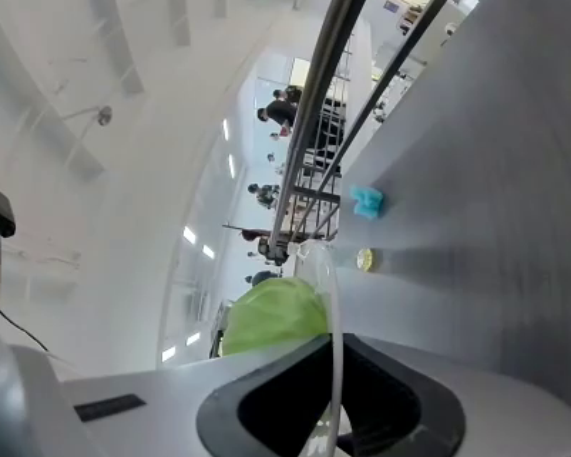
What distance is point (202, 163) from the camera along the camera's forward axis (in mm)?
3123

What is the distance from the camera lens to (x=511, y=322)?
141mm

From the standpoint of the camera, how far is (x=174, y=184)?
9.505 feet

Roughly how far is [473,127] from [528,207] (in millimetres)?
168

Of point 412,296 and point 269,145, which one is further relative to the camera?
point 269,145

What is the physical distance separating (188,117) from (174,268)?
218.7cm

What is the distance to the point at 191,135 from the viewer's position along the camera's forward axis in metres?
3.08

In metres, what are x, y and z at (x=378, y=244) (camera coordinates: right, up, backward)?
(0.231, -0.040, -0.507)

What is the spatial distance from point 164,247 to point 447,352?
10.006 ft

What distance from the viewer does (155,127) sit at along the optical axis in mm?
2855

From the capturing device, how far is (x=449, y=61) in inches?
11.57

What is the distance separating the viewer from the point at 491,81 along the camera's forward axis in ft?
0.64

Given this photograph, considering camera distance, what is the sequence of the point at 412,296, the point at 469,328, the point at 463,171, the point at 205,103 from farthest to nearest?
the point at 205,103, the point at 412,296, the point at 463,171, the point at 469,328

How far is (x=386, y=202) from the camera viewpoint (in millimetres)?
497

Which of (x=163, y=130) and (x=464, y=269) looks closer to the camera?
(x=464, y=269)

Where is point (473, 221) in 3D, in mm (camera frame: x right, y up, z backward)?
(255, 12, -225)

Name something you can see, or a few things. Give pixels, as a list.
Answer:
- cabbage [274, 315]

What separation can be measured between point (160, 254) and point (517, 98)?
3174 mm
